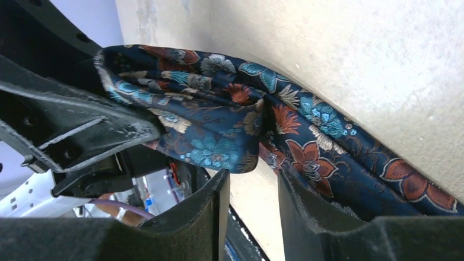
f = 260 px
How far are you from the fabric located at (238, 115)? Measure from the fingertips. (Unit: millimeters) 35
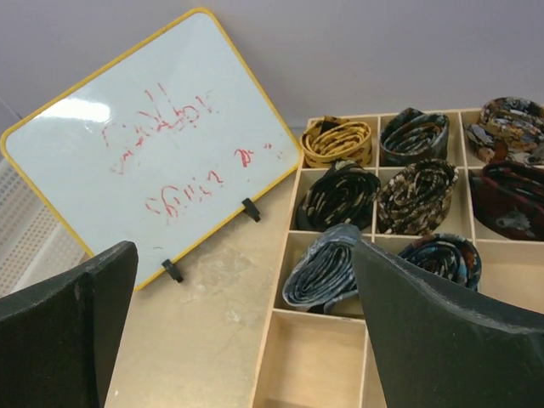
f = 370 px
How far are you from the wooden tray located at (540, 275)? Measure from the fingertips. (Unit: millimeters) 427
